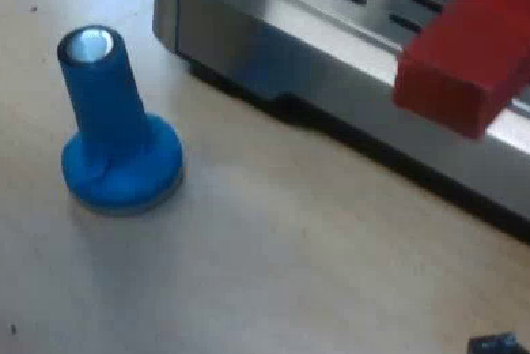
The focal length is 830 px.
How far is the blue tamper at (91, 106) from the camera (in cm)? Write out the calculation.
Actual size: about 7.4 cm
Opposite edges: (58, 47), (147, 206)
Apparent size = sqrt((147 - 58)^2 + (206 - 47)^2) = 182 px
Depth = focal length * actual size / apparent size = 830 * 7.4 / 182 = 33.7 cm
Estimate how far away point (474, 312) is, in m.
0.319
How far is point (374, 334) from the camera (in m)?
0.315
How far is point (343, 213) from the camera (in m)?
0.351
